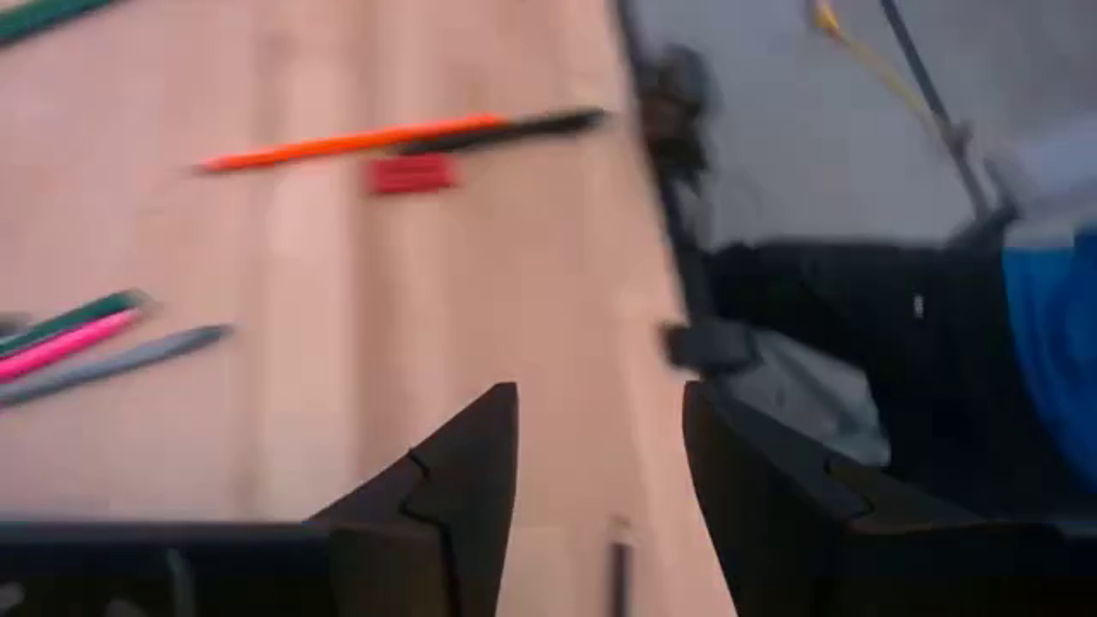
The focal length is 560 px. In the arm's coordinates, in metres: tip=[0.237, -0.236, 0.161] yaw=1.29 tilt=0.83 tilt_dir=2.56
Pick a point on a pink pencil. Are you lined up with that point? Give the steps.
Pink pencil: at (77, 340)
Going straight down, the gripper lands at: (462, 502)
Offset right in the picture ≈ -0.170 m
Offset up in the picture ≈ 0.059 m
Picture right, in the arm's axes = (cos(yaw), sin(yaw)) = (cos(1.29), sin(1.29)) = (0.277, 0.961)
Picture up, in the arm's axes = (-sin(yaw), cos(yaw)) = (-0.961, 0.277)
Move = offset right × picture right + offset up × picture up = -0.170 × (0.277, 0.961) + 0.059 × (-0.961, 0.277) = (-0.104, -0.147) m
Target = tip + move = (0.237, -0.236) + (-0.104, -0.147) = (0.133, -0.383) m
Length of the move = √((-0.104)² + (-0.147)²) = 0.180 m
Lined up (within 0.02 m)? 0.180 ≥ 0.02, so no
